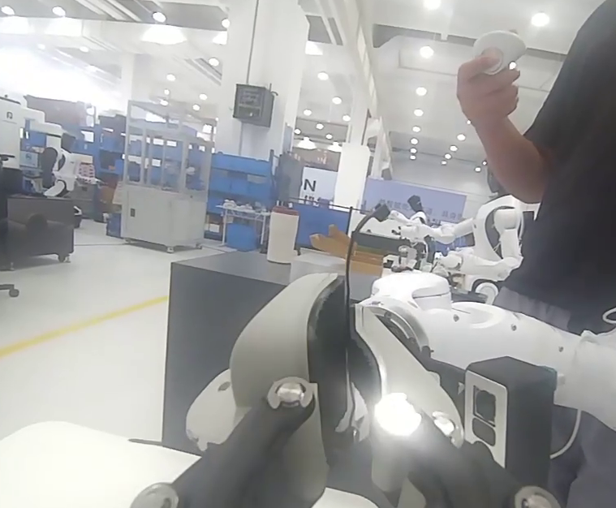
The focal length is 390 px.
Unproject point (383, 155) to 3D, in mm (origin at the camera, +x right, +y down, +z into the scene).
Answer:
(1395, -1797, 7339)

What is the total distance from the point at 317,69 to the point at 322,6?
97.3 centimetres

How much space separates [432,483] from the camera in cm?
7.1

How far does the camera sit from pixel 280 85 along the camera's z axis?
6830 mm

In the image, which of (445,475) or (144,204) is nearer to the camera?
(445,475)

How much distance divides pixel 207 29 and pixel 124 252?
3989 mm

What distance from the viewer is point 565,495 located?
52.7 cm

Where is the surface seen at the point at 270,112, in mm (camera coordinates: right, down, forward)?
(-593, -2296, 6823)

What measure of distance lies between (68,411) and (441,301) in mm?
1980

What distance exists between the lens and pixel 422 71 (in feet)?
23.37

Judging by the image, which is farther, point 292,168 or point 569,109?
point 292,168

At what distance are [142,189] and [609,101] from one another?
6147 millimetres

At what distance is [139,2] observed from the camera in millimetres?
6717

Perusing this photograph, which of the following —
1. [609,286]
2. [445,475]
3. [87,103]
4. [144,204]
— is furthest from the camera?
[87,103]

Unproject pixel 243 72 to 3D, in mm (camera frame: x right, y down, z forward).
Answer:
(-1009, -2846, 6686)

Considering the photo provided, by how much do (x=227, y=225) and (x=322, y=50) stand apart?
3.54 meters

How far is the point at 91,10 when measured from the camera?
6714 millimetres

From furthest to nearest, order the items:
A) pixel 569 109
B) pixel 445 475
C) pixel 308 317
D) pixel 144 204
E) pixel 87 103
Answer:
1. pixel 87 103
2. pixel 144 204
3. pixel 569 109
4. pixel 308 317
5. pixel 445 475

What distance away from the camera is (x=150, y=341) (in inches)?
104.09

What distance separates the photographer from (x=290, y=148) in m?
7.15

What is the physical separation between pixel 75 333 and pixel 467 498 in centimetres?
300.9

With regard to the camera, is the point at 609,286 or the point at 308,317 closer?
the point at 308,317

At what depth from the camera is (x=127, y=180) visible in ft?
19.83
